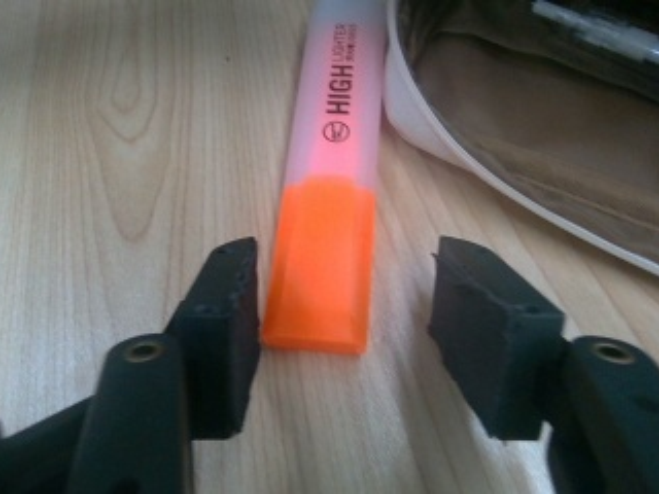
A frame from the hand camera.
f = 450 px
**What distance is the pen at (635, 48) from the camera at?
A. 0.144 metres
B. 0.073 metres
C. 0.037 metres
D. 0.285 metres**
A

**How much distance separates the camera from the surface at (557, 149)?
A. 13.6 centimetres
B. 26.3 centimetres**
A

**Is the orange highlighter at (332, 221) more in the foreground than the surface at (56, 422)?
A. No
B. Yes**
A

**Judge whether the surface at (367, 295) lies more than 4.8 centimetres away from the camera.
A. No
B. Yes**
B

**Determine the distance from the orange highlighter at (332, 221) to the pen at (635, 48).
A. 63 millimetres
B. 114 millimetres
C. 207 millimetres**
B

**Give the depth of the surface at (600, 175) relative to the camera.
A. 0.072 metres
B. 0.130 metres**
B

